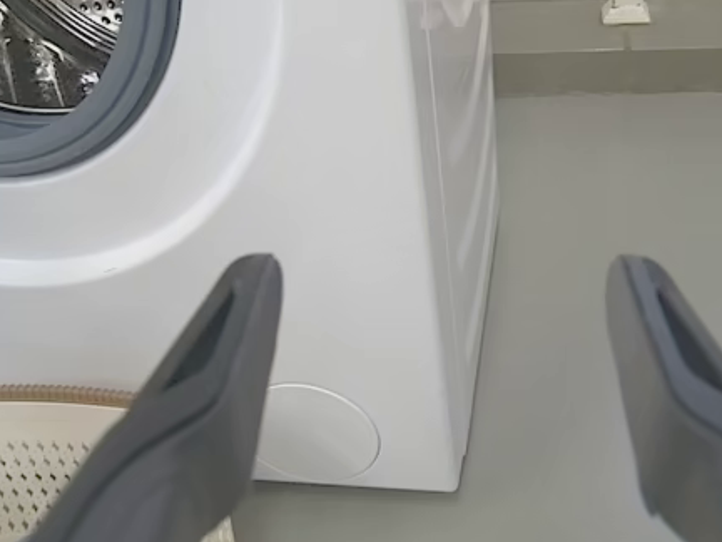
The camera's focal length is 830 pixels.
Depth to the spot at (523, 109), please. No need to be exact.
112 centimetres
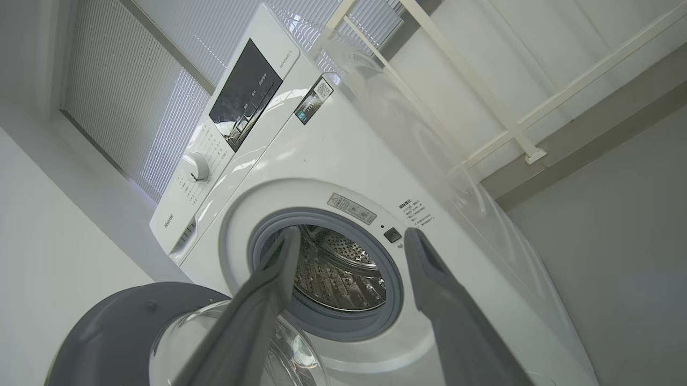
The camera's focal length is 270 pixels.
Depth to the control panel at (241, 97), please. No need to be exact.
39 centimetres
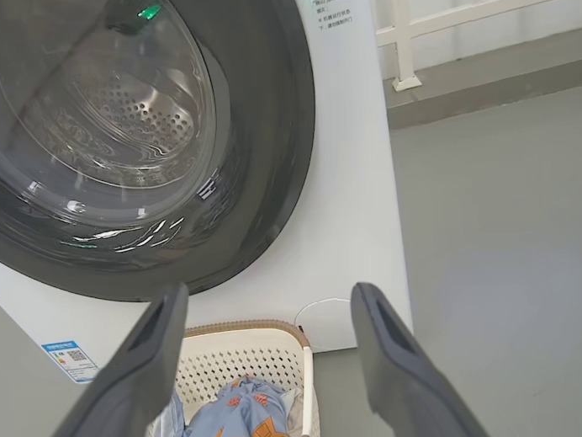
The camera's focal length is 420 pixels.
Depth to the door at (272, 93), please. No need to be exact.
35 centimetres
